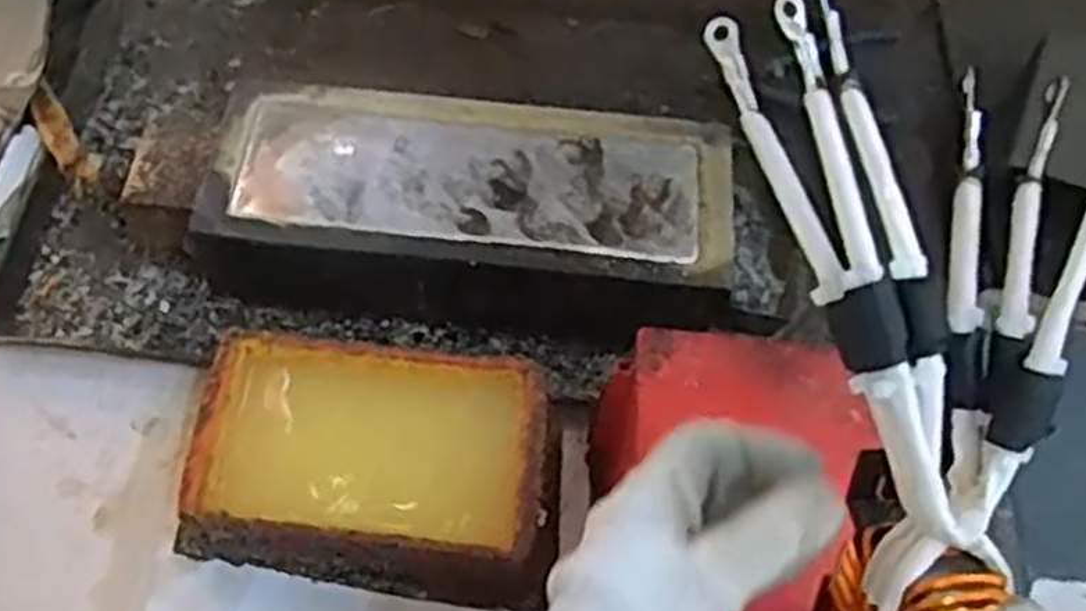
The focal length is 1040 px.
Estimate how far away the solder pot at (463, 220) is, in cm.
70.7
